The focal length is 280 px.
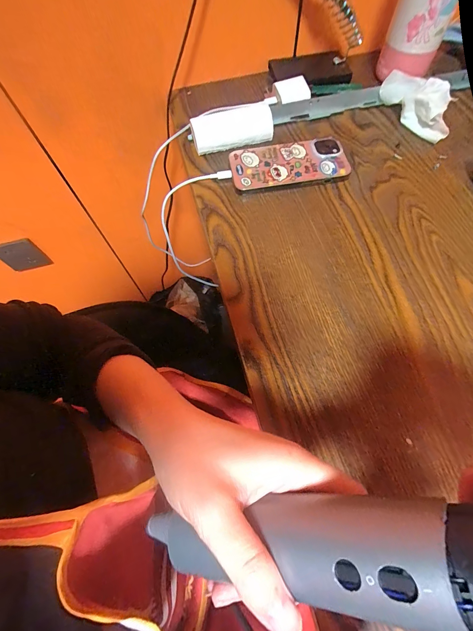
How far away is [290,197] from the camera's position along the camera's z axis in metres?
0.337

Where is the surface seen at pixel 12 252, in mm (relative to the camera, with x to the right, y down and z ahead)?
(-516, -146, 655)

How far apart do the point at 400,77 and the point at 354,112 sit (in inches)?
2.53

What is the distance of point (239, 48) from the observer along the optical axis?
1.502ft

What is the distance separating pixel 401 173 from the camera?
0.347 metres

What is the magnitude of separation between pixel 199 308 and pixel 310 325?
0.571 metres

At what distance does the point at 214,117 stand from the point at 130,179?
0.360 metres

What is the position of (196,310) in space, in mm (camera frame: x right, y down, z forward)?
(-116, -14, 817)

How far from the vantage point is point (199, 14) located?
33.6cm

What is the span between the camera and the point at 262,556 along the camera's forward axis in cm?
11.0

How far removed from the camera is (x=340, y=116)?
38.9 cm

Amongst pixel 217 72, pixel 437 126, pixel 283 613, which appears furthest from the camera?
pixel 217 72

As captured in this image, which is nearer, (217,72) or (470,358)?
(470,358)

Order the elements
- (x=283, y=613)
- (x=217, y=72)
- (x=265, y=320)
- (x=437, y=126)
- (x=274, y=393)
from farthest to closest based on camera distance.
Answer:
1. (x=217, y=72)
2. (x=437, y=126)
3. (x=265, y=320)
4. (x=274, y=393)
5. (x=283, y=613)

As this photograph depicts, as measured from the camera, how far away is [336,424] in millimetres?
238

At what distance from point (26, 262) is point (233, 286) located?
0.639 metres

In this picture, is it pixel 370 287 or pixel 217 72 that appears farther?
pixel 217 72

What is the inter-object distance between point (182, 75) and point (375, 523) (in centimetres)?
51.1

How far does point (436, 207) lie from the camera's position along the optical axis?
327 mm

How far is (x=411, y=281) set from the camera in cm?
28.9

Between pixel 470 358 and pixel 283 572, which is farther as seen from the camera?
pixel 470 358

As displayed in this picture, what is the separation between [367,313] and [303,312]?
0.062 metres

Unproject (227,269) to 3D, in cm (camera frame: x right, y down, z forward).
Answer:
(-0.9, -5.0, 30.6)
